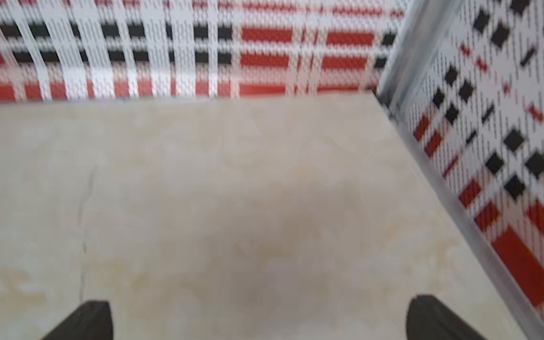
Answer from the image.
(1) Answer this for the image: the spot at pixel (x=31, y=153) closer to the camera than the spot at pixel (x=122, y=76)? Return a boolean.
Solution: True
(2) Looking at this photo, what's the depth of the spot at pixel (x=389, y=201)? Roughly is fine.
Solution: 14 in.
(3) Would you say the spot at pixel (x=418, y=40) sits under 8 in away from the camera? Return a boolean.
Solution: False
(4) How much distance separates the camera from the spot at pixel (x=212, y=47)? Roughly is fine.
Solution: 16 in.
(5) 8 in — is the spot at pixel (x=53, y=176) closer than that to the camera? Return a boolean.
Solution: False
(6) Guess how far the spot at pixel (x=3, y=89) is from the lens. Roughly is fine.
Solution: 15 in.
